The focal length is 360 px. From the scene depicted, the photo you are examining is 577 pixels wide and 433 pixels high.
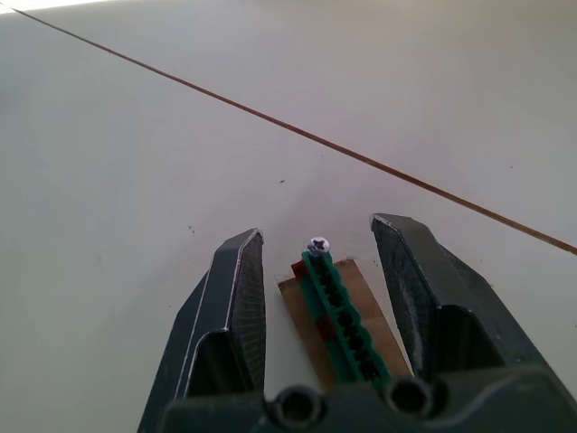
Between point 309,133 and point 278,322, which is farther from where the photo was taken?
point 309,133

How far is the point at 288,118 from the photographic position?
0.548ft

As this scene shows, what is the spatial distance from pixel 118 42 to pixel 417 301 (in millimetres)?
237

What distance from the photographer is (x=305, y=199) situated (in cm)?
13.7

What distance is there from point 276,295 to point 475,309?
0.226ft

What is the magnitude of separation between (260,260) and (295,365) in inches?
1.37

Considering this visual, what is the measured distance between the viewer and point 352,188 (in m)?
0.140

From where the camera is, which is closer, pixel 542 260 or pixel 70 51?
pixel 542 260

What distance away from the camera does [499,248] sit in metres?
0.121

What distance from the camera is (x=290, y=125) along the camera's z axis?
164 millimetres

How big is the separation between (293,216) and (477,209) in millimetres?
70

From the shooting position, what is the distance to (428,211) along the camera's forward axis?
0.131 metres

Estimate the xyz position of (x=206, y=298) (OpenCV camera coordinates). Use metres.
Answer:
(-0.016, 0.016, 0.069)

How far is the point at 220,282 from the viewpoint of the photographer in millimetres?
71

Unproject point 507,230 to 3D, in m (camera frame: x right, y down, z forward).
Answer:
(0.079, 0.005, 0.125)

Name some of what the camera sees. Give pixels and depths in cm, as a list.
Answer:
- green screw strip [338,311]: 9.8 cm

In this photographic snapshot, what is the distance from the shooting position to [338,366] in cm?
9.6
